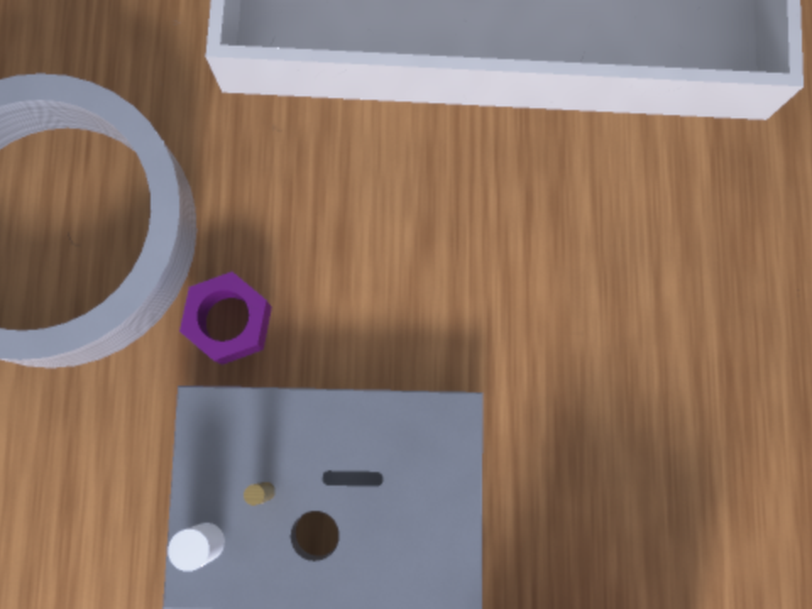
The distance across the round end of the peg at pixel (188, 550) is 11 mm.
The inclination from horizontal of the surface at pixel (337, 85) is 90 deg.
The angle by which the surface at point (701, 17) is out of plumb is 90 deg.
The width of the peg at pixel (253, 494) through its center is 6 mm.
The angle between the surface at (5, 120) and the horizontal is 90 deg.
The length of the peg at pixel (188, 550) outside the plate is 23 mm.
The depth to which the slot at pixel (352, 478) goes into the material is 7 mm.
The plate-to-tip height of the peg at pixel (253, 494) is 23 mm.
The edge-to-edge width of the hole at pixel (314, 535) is 15 mm.
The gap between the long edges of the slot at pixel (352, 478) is 5 mm.
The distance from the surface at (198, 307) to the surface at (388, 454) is 77 mm.
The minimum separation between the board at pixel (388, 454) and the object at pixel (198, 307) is 8 mm.
